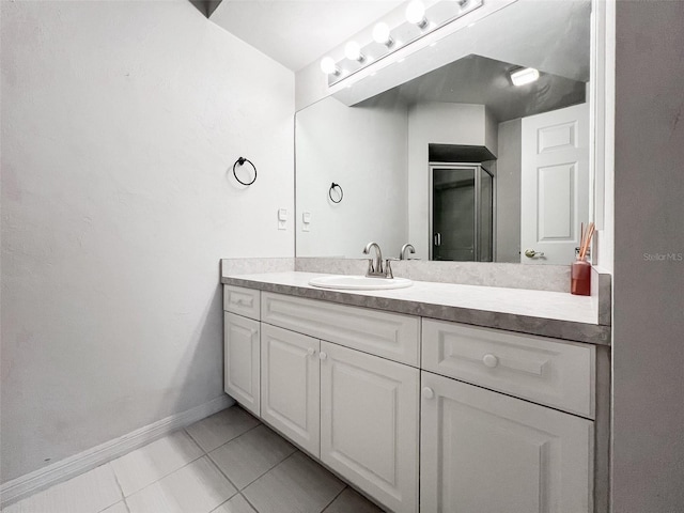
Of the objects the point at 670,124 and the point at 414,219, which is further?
the point at 414,219

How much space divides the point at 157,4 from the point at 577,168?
6.62 feet

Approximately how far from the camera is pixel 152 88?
140 centimetres

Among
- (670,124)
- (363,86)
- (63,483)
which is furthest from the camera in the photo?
(363,86)

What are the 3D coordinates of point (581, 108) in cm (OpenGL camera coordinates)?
(89, 55, -108)

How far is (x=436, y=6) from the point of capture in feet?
4.53

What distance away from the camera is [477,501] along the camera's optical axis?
2.52 ft

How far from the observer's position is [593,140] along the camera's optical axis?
3.34 feet

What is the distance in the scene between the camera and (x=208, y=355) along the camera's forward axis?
1.64 m

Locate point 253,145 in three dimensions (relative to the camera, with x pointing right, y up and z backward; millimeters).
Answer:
(-548, 688, -1812)

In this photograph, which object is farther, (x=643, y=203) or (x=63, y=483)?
(x=63, y=483)

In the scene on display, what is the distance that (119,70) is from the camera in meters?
1.30

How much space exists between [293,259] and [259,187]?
0.54 meters

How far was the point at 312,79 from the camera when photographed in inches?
77.4

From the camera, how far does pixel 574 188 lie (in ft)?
3.61

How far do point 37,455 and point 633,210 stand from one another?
78.8 inches

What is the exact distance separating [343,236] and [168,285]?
1007 millimetres

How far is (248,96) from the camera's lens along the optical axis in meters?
1.78

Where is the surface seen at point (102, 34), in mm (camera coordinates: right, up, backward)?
(-1037, 958, -1259)

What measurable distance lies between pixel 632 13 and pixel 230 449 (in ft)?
6.26

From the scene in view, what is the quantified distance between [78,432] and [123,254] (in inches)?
30.0

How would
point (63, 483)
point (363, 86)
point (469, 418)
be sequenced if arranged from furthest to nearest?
1. point (363, 86)
2. point (63, 483)
3. point (469, 418)

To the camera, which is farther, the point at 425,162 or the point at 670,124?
the point at 425,162
